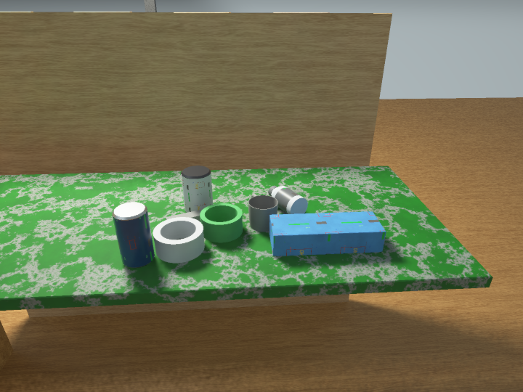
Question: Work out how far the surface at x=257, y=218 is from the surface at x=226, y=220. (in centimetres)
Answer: 9.2 cm

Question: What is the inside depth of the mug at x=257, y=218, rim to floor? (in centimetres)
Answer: 6.1 cm

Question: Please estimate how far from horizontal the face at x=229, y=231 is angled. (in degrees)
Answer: 90°

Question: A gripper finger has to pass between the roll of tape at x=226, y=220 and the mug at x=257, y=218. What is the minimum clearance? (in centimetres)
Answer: 1.7 cm

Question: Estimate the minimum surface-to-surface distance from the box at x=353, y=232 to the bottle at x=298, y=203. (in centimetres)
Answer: 5.5 cm

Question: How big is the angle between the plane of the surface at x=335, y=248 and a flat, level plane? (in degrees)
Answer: 90°

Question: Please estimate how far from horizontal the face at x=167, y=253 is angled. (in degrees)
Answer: 90°

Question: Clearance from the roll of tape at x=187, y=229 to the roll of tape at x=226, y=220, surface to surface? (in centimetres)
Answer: 0.9 cm

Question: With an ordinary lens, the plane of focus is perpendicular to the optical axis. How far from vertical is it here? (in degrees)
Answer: 28°

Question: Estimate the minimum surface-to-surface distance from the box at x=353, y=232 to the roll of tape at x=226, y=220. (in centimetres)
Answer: 6.5 cm

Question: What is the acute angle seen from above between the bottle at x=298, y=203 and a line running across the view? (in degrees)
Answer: 56°

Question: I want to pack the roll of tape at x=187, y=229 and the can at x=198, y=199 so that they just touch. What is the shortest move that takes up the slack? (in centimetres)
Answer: 8.3 cm

